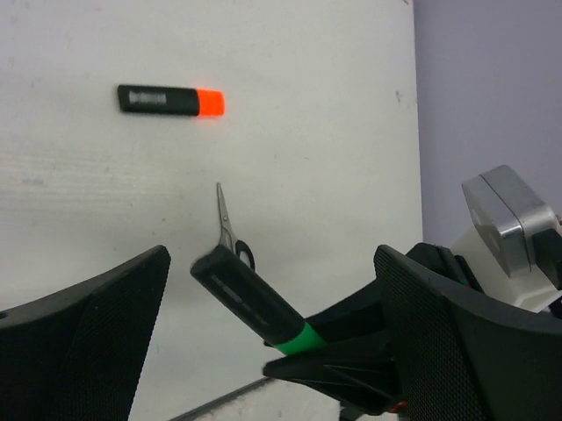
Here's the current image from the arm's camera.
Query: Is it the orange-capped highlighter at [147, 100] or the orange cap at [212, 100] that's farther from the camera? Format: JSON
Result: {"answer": "orange cap"}
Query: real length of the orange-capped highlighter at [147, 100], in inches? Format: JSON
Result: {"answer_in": 4.1}
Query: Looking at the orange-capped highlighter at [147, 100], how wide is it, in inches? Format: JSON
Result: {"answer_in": 1.0}
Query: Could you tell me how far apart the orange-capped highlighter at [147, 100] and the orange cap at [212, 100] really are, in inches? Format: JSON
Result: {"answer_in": 2.7}
